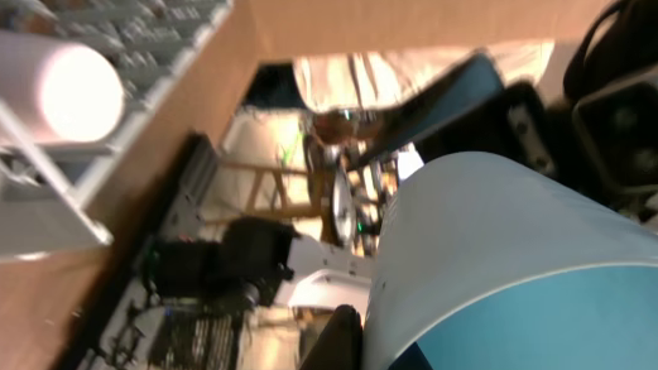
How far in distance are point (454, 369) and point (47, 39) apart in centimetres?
27.1

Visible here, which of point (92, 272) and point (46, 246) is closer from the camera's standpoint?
point (46, 246)

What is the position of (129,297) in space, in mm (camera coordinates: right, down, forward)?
(-190, 108, 407)

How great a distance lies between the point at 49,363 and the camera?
0.350m

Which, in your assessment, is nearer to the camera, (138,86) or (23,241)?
(23,241)

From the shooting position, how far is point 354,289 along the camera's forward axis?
41.9 cm

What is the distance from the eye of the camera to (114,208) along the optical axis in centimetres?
42.6

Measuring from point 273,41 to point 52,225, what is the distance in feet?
2.192

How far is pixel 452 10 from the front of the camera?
2.446ft

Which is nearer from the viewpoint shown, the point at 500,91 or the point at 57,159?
the point at 500,91

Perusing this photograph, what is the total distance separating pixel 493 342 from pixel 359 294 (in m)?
0.316

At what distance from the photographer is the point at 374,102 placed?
45.45 inches

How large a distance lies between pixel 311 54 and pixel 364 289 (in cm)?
58.1

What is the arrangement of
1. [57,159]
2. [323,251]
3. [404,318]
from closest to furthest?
[404,318] → [57,159] → [323,251]

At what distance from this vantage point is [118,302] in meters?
0.394

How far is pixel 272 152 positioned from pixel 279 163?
0.565ft

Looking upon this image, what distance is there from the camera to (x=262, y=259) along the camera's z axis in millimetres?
399

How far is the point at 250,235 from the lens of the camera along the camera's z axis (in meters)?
0.414

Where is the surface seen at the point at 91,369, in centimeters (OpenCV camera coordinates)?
(-20.1, 15.7, 36.4)

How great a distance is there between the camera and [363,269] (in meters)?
0.431

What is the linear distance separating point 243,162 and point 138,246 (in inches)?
96.01

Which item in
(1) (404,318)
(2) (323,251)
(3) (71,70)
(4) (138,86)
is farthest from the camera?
(2) (323,251)

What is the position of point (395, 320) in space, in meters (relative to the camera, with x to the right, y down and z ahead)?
(0.011, 0.023, 0.068)
